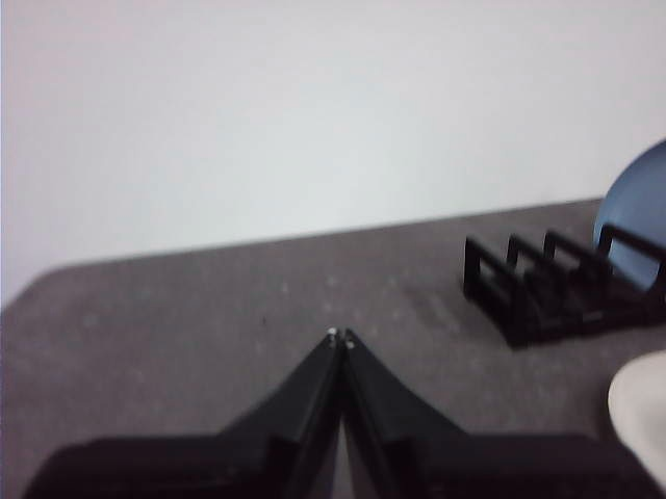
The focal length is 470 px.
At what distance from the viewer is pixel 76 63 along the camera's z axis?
0.659 metres

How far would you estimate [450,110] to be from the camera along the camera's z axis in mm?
779

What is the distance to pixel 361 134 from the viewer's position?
2.515 ft

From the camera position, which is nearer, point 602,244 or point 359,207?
point 602,244

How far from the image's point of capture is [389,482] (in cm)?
7.0

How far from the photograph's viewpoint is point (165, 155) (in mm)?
722

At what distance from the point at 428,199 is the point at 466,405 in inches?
19.34

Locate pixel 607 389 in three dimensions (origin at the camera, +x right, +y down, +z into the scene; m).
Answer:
(0.228, 0.120, 0.407)

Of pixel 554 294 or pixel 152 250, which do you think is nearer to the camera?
pixel 554 294

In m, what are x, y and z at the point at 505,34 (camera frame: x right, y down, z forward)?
(0.258, -0.339, 0.746)

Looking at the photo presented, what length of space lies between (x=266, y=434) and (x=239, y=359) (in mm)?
421

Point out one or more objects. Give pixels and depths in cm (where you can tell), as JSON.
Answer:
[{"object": "plate", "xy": [640, 400], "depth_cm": 37.2}, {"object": "rack", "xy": [532, 286]}]

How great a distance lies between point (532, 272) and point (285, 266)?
33.3 centimetres

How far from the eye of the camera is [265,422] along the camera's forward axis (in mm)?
83

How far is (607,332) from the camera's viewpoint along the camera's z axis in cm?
48.3

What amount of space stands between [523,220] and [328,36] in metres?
0.434

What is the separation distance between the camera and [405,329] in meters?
0.514

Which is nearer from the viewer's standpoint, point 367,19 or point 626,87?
point 367,19
